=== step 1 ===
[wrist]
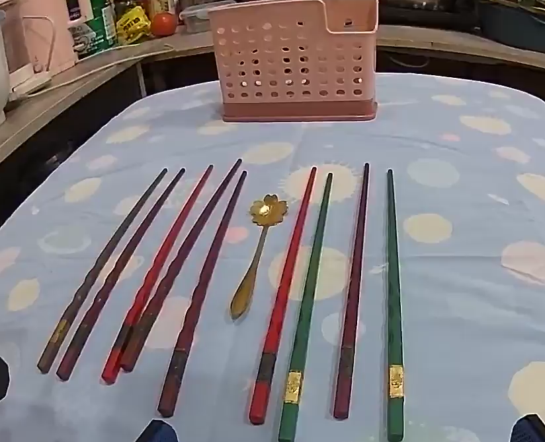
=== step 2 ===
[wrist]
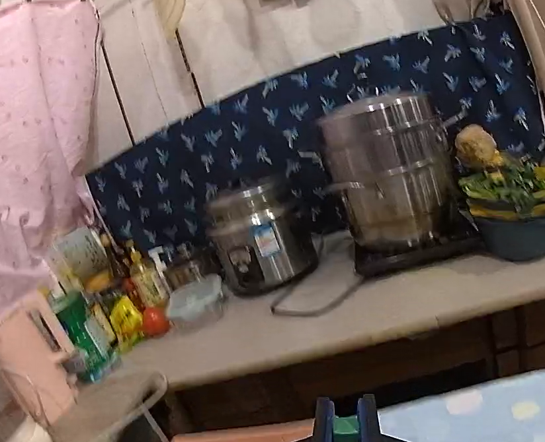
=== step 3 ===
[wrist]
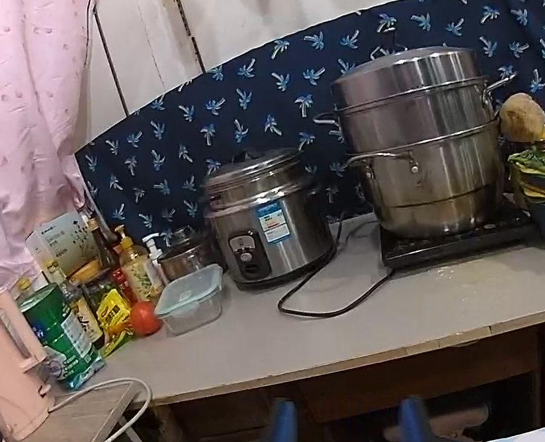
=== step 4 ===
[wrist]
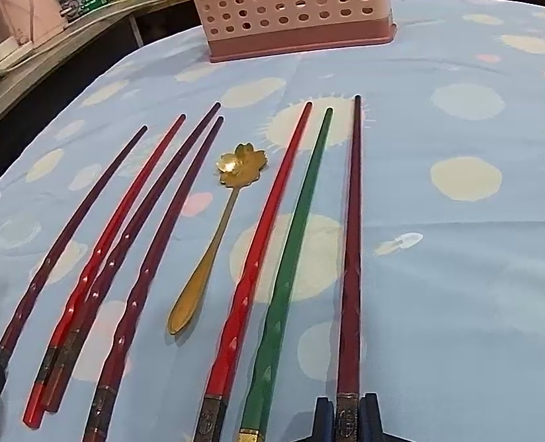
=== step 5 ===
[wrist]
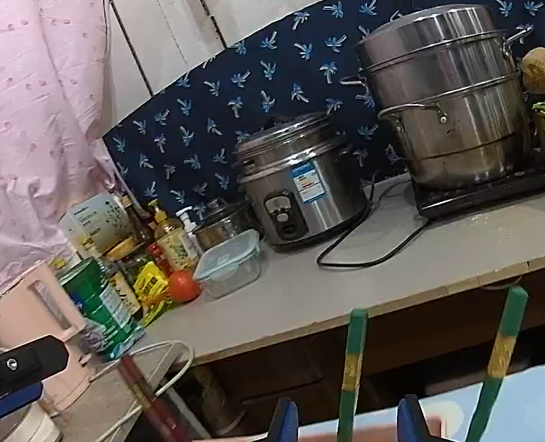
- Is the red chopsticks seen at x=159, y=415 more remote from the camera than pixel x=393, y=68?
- No
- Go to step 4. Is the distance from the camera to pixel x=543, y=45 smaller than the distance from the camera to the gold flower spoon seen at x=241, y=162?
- No
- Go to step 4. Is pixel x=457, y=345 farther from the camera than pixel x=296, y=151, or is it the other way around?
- Pixel x=296, y=151
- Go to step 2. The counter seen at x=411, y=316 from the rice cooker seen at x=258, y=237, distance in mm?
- 431 mm
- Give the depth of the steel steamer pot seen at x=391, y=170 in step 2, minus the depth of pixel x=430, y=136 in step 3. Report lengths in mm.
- 175 mm
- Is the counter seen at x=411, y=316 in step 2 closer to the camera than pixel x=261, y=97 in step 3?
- Yes
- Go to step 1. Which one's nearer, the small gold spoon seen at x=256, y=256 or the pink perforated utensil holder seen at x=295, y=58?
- The small gold spoon
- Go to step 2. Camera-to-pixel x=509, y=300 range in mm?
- 593 mm
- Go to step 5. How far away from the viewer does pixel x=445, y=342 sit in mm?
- 630 mm
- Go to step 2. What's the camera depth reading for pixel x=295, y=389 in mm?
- 822 mm
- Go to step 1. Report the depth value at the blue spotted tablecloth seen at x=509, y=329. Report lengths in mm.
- 198 mm
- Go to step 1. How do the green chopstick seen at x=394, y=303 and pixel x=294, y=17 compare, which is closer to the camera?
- The green chopstick seen at x=394, y=303
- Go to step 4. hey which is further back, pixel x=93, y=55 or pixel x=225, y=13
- Pixel x=93, y=55
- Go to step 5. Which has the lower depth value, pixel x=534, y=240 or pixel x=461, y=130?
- Pixel x=534, y=240
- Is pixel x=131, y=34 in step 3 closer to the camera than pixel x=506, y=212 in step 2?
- No
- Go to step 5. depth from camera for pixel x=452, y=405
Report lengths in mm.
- 339 mm
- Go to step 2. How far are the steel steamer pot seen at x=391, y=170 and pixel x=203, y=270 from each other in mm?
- 647 mm
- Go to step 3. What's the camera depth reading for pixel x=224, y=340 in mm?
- 711 mm
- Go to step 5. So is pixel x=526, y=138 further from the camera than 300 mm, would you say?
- Yes
